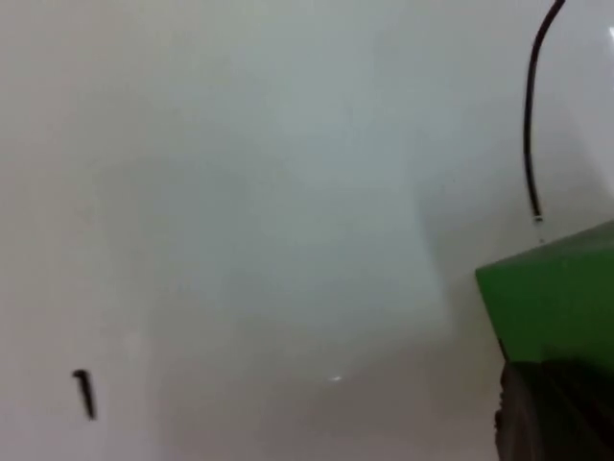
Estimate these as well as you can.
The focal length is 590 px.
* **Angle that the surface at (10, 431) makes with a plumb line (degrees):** 90°
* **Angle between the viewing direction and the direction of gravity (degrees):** 17°
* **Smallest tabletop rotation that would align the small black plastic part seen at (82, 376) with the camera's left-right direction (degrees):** 69°
